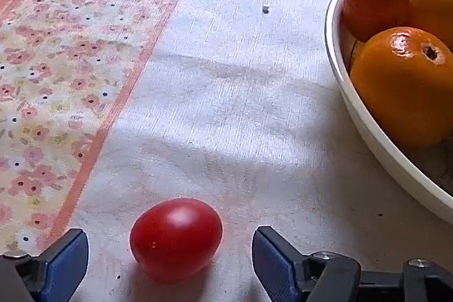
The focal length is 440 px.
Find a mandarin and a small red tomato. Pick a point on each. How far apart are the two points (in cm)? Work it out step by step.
Mandarin: at (408, 80), depth ≈ 16.3 cm
Small red tomato: at (175, 238), depth ≈ 15.2 cm
Offset in the image plane ≈ 11.6 cm
Depth offset = 16.3 − 15.2 = 1.1 cm
Straight-line distance = √(offset in the image plane² + depth offset²) = √(11.6² + 1.1²) = 11.7 cm
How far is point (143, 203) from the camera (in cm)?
18.6
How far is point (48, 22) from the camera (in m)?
0.264
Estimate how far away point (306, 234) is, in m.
0.174
